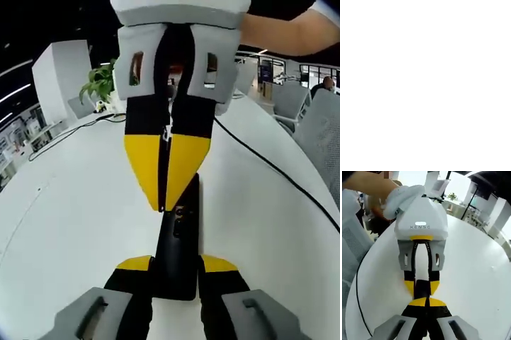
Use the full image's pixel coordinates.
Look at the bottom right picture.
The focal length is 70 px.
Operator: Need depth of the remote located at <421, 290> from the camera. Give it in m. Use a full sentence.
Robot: From where the picture was taken, the remote located at <421, 290> is about 0.166 meters away.
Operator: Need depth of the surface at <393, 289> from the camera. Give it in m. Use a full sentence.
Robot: From where the picture was taken, the surface at <393, 289> is about 0.166 meters away.
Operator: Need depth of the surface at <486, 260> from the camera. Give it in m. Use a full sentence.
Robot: From where the picture was taken, the surface at <486, 260> is about 0.316 meters away.
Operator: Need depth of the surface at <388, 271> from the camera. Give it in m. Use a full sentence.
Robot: From where the picture was taken, the surface at <388, 271> is about 0.193 meters away.
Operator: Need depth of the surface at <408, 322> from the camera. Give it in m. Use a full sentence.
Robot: From where the picture was taken, the surface at <408, 322> is about 0.040 meters away.
